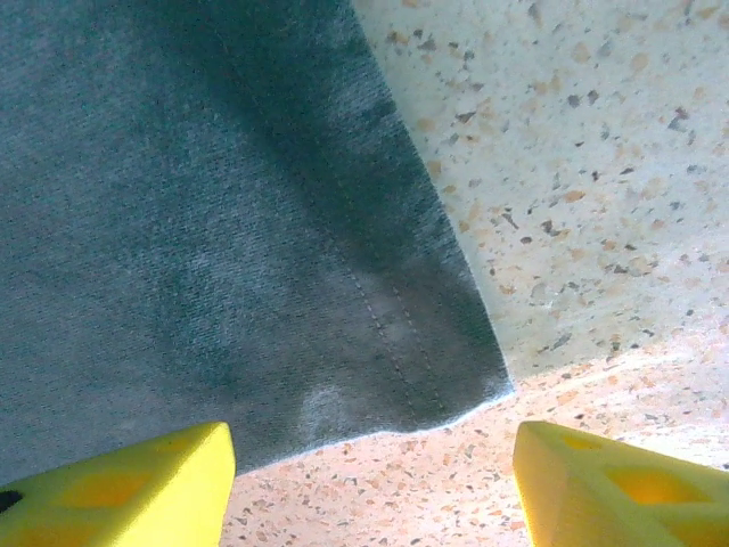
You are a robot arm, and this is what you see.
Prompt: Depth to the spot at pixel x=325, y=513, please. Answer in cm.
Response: 12.4 centimeters.

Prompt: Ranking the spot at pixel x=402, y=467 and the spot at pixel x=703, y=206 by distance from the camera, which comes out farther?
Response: The spot at pixel x=402, y=467.

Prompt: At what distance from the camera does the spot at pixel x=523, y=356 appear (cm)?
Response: 10.0 centimeters.

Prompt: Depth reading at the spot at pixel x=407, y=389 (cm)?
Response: 10.4 centimeters.

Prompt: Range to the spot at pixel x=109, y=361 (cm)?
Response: 10.0 centimeters.

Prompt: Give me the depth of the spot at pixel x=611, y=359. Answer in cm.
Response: 10.0 centimeters.

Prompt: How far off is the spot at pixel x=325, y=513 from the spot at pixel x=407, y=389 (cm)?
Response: 4.9 centimeters.

